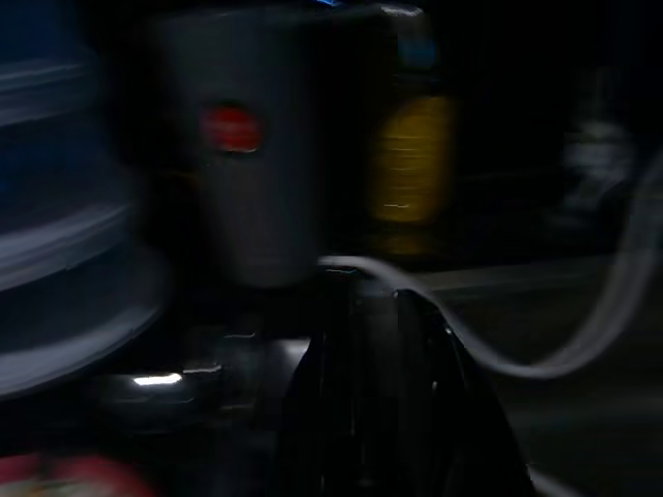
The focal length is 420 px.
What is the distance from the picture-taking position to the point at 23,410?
0.284m

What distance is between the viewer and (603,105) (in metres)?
0.400

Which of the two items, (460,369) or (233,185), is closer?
(460,369)

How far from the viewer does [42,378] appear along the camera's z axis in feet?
0.990

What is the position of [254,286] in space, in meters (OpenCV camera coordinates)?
(-0.075, 0.036, 0.390)

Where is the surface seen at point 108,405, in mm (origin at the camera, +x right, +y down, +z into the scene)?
(-150, 105, 277)

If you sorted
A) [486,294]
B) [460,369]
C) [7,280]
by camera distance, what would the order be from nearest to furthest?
[460,369]
[7,280]
[486,294]

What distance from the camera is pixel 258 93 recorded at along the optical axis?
31.0cm

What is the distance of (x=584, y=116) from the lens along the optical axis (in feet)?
1.343

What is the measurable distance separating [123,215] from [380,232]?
240 millimetres

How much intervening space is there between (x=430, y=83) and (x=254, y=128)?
16.5cm

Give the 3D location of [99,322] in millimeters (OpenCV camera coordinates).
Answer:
(-191, 61, 341)

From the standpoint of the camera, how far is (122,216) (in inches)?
12.99

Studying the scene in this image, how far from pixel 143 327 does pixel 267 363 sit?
0.118 m

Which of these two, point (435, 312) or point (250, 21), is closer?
point (435, 312)

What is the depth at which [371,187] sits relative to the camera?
1.394 feet

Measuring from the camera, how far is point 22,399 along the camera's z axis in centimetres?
29.0

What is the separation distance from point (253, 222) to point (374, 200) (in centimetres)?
13.3

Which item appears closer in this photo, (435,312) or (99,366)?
(435,312)

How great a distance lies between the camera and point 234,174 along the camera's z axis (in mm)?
333

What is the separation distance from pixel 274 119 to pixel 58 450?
0.859ft

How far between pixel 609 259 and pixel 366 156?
27.5cm

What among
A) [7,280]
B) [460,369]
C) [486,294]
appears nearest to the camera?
[460,369]
